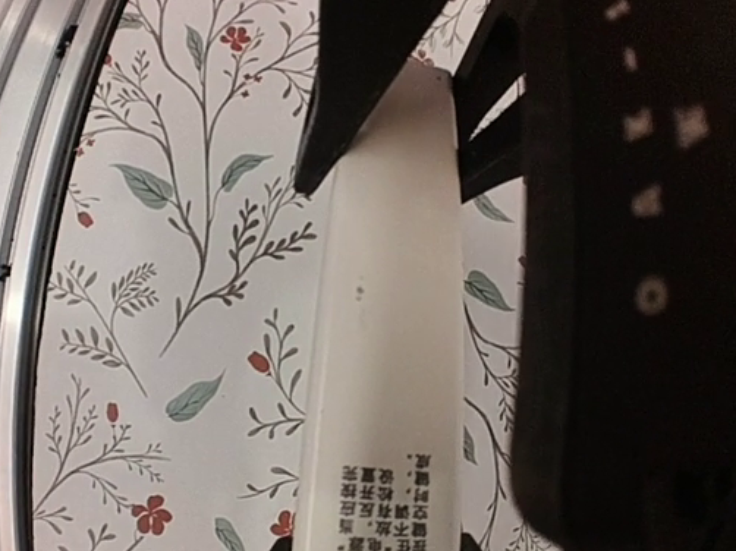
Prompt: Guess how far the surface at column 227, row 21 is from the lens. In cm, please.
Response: Roughly 23.9 cm

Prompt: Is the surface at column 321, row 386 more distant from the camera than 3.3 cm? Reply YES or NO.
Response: YES

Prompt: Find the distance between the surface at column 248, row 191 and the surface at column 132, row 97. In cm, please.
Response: Roughly 7.8 cm

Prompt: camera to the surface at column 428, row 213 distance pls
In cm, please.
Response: Roughly 10.0 cm

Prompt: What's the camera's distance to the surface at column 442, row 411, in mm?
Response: Roughly 84 mm

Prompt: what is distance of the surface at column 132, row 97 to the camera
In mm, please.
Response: Roughly 218 mm

